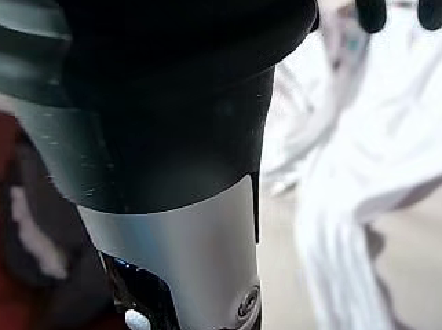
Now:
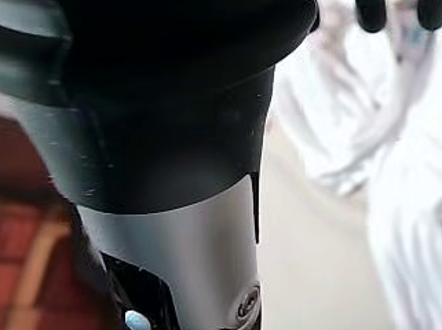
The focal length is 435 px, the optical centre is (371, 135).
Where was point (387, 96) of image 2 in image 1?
[320, 100]
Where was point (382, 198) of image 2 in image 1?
[310, 199]
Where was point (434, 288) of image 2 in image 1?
[354, 286]
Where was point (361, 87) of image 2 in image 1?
[296, 90]
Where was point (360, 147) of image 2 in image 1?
[293, 149]
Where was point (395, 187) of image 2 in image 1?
[323, 189]
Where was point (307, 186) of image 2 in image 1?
hidden
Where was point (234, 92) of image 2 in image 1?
on the gripper
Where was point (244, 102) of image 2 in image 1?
on the gripper
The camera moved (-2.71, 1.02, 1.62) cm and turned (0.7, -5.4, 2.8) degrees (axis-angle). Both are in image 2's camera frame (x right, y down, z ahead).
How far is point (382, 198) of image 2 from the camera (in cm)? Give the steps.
Match in image 1: (310, 199)
Lens distortion: small
With the camera's turn undone = (310, 199) rotated by (-0.7, 5.4, -2.8) degrees = (355, 206)
Disparity in x = 355 − 382 = -27 px
Pixels from centre = 355 − 371 = -16 px
Depth = (focal length × move right − pixels from centre × move ahead) ÷ disparity = (435 × (-2.71) − (-16) × 1.62) ÷ (-27) = (-1178.85 − (-25.92)) ÷ (-27) = -1152.93 ÷ (-27) = 42.7 cm
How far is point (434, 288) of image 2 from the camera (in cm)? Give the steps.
Match in image 1: (354, 286)
Lens distortion: small
With the camera's turn undone = (354, 286) rotated by (-0.7, 5.4, -2.8) degrees = (403, 292)
Disparity in x = 403 − 434 = -31 px
Pixels from centre = 403 − 371 = 32 px
Depth = (focal length × move right − pixels from centre × move ahead) ÷ disparity = (435 × (-2.71) − 32 × 1.62) ÷ (-31) = (-1178.85 − 51.84) ÷ (-31) = -1230.69 ÷ (-31) = 39.7 cm
